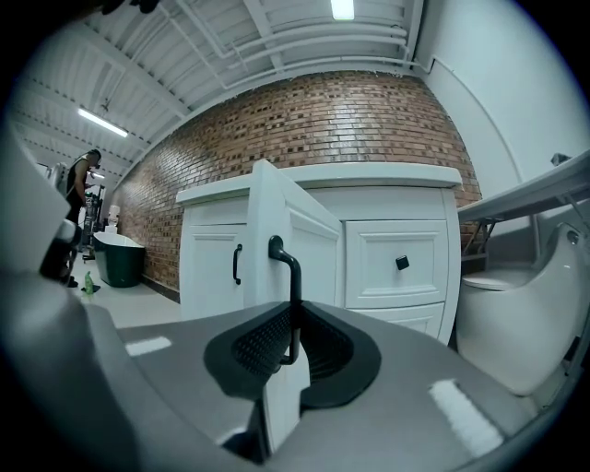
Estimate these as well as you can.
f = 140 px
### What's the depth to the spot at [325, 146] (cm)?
The camera is 86.7 centimetres from the spot at [325, 146].

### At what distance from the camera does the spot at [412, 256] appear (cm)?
It's roughly 28.4 centimetres from the lens.

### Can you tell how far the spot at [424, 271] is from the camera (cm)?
It's roughly 27.0 centimetres from the lens.

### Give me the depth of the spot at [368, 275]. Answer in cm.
About 31.0 centimetres.

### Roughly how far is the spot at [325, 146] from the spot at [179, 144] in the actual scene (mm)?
About 2128 millimetres apart.

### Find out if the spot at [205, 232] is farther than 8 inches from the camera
yep

